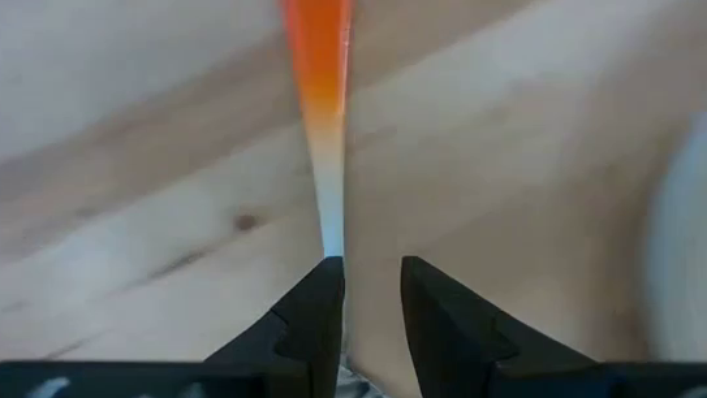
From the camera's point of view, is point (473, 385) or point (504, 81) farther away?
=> point (504, 81)
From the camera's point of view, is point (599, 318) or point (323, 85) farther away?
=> point (599, 318)
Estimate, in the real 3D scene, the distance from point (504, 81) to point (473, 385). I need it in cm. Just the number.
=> 7.0
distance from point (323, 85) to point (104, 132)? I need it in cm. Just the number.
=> 5.4
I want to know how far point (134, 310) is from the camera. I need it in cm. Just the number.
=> 11.3
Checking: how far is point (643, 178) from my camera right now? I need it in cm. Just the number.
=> 11.0
